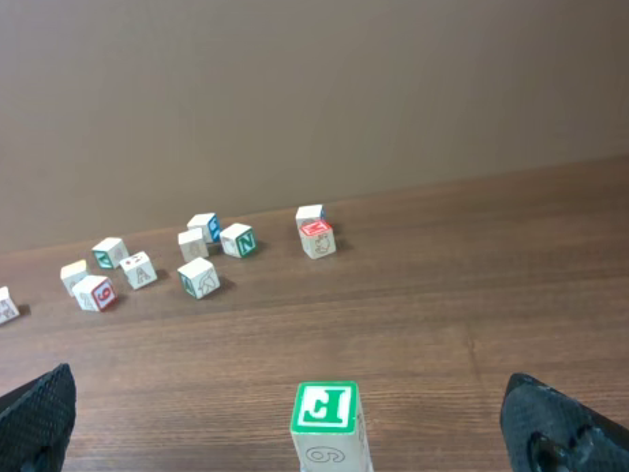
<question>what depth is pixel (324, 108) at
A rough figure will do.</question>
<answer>57 cm</answer>
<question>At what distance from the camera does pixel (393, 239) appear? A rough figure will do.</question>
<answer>51 cm</answer>
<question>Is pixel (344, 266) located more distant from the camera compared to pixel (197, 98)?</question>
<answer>No</answer>
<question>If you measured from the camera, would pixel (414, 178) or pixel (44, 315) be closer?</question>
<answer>Pixel (44, 315)</answer>
